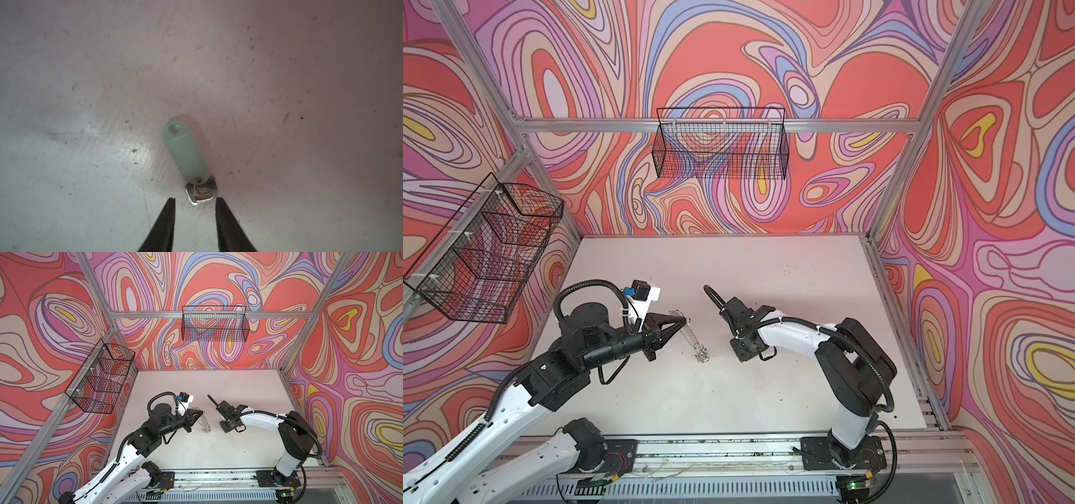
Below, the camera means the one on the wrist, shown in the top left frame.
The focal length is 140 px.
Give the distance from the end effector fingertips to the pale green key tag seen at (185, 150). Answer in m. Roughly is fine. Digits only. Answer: 0.04
